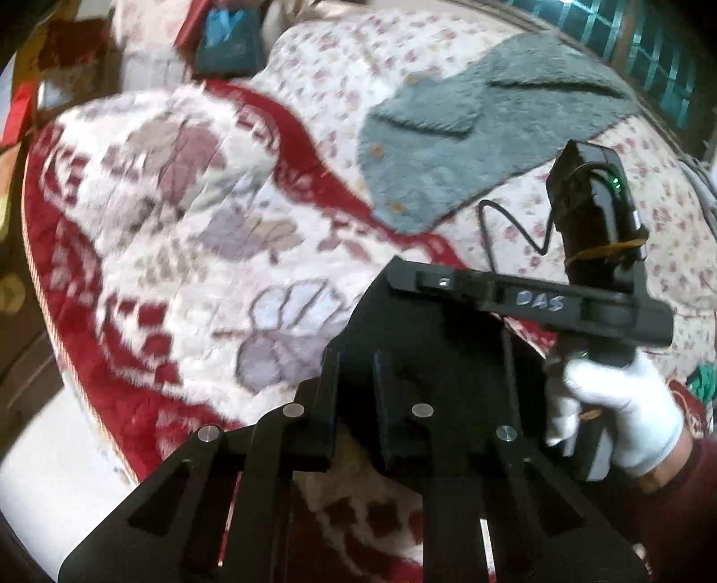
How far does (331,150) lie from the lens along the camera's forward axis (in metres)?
0.497

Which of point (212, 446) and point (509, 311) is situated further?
point (509, 311)

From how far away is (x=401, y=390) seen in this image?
9.2 cm

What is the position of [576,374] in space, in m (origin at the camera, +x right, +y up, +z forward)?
(0.125, -0.046, 0.115)

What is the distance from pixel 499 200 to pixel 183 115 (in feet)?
1.784

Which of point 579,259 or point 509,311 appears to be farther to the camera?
point 579,259

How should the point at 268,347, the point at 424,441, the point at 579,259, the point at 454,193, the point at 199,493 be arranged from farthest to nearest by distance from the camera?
the point at 454,193, the point at 268,347, the point at 579,259, the point at 424,441, the point at 199,493

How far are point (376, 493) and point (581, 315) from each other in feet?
0.517

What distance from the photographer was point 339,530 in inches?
4.82

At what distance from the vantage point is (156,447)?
0.403ft

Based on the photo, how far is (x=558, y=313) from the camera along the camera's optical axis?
0.088 meters

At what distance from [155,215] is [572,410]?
429 mm

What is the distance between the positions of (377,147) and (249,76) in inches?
22.63

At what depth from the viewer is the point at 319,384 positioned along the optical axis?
97 millimetres

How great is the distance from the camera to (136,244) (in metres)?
0.236

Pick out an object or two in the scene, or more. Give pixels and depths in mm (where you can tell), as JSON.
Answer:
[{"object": "teal fleece garment", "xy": [471, 139], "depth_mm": 410}, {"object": "black pants", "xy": [430, 354]}, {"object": "floral quilt", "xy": [672, 233]}]

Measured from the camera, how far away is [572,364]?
118 mm

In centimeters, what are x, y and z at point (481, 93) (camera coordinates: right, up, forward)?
(22.9, 36.3, 36.3)
